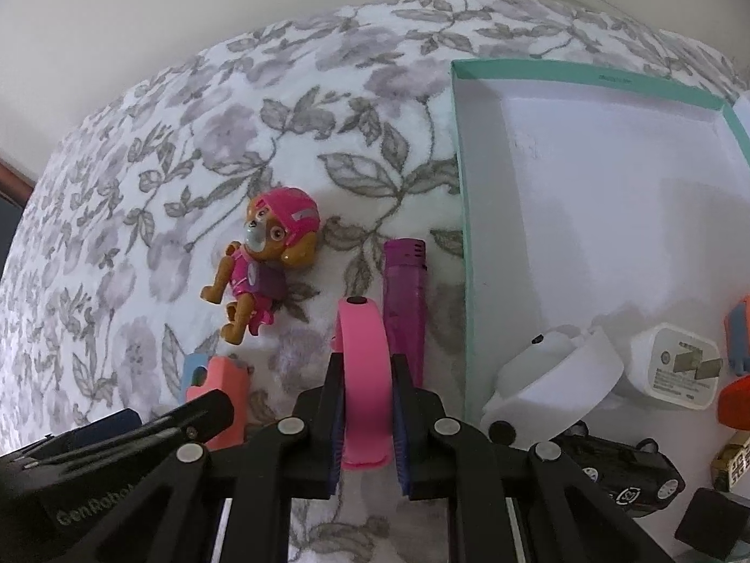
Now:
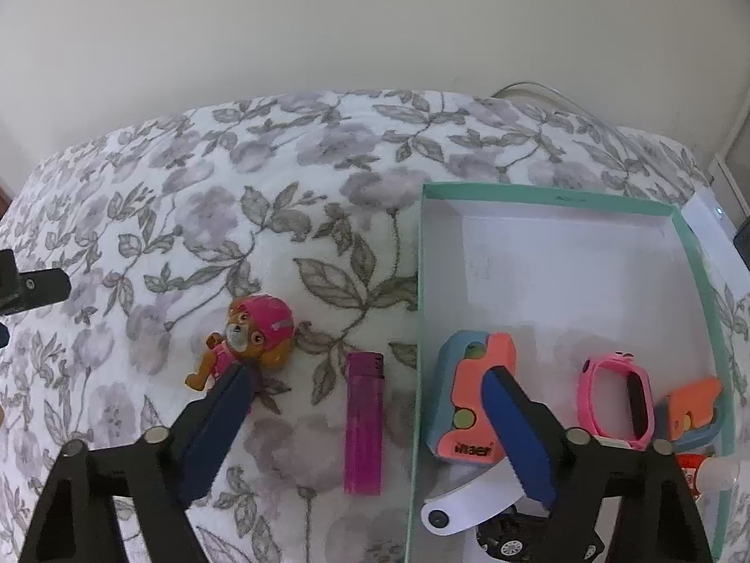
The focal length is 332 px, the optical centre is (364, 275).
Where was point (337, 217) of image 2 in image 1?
[363, 109]
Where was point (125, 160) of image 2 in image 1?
[143, 109]
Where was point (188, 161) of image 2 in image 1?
[204, 92]
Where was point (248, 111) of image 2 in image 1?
[263, 36]
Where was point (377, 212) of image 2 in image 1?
[406, 100]
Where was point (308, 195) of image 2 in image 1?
[331, 95]
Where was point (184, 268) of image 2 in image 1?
[204, 187]
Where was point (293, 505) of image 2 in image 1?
hidden
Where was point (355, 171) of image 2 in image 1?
[378, 67]
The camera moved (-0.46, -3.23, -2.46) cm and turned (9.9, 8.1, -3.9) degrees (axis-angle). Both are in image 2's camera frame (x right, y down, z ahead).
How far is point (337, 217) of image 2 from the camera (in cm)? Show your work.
Match in image 1: (363, 109)
Lens distortion: too large to triangulate
Depth by eye ≈ 24.4 cm
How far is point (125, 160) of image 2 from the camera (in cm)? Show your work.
Match in image 1: (143, 109)
Lens distortion: too large to triangulate
Depth by eye ≈ 35.1 cm
